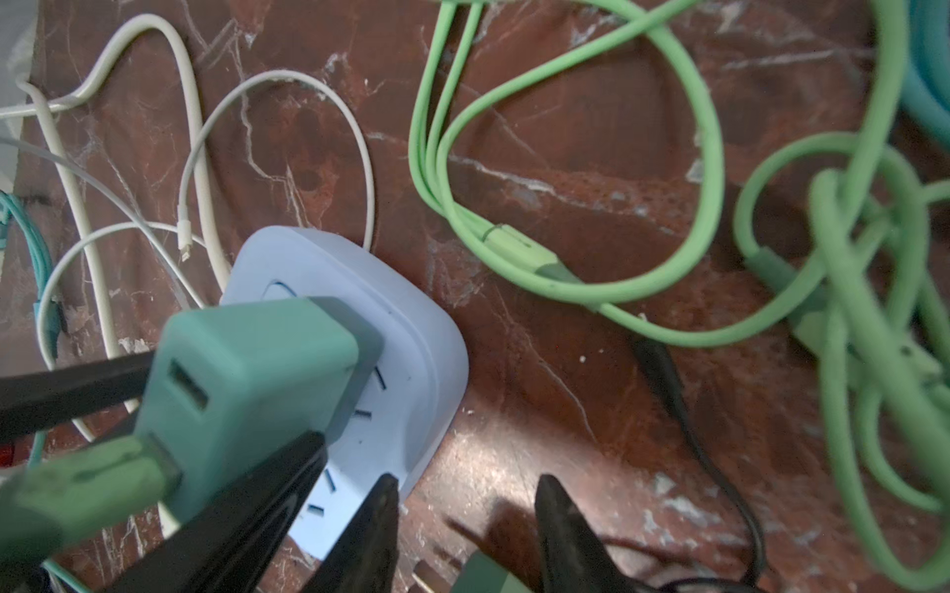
Left or right: where is the teal plug seen at 262,369 relative to the jaws? -> Left.
The teal plug seen at 262,369 — depth, in mm? Roughly is fine. Write numbers in words. -> Sixty-five millimetres.
Would the jaws have to travel up or down in the wrist-cam image to be aimed directly at the teal plug seen at 262,369? -> Up.
